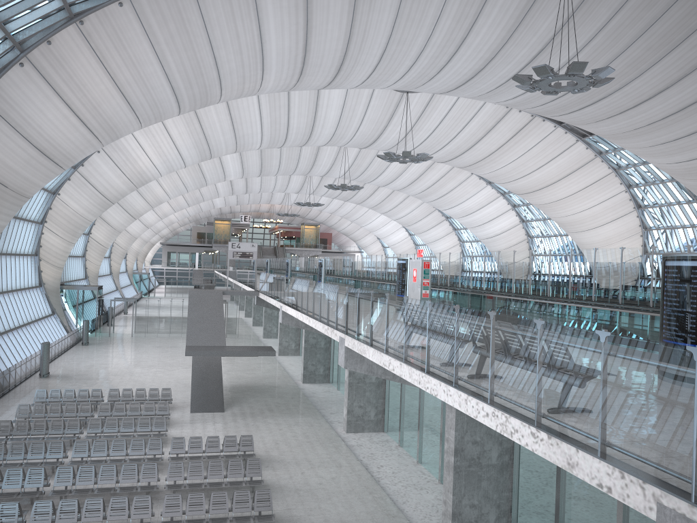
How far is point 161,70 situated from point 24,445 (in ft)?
51.9

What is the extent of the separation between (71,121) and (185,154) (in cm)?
1948

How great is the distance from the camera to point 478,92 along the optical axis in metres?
35.4

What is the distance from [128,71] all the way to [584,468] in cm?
2477

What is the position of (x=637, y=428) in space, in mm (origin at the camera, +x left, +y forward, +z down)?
(-2200, 4595, 1267)

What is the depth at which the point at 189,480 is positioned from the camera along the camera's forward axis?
17.8 m

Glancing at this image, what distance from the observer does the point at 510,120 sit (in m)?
46.7

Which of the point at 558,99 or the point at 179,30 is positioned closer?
the point at 179,30

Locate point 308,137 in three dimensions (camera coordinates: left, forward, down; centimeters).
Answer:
(325, 4851, -993)

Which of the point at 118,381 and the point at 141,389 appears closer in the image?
the point at 141,389

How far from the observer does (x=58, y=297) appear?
149ft

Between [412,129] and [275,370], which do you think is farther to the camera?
[412,129]

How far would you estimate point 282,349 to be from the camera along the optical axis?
43290mm

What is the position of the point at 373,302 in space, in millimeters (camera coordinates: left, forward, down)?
(-472, 11456, 782)

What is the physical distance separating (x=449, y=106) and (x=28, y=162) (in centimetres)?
2976

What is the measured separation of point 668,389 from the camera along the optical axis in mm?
4317

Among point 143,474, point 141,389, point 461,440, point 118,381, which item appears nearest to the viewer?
point 461,440

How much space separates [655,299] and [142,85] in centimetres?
2206

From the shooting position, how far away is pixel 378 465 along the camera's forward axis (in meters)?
20.1

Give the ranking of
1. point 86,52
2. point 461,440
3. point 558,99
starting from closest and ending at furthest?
point 461,440 < point 86,52 < point 558,99

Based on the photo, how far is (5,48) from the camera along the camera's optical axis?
21176 mm

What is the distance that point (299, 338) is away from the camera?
43604 mm

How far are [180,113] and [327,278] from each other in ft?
43.0
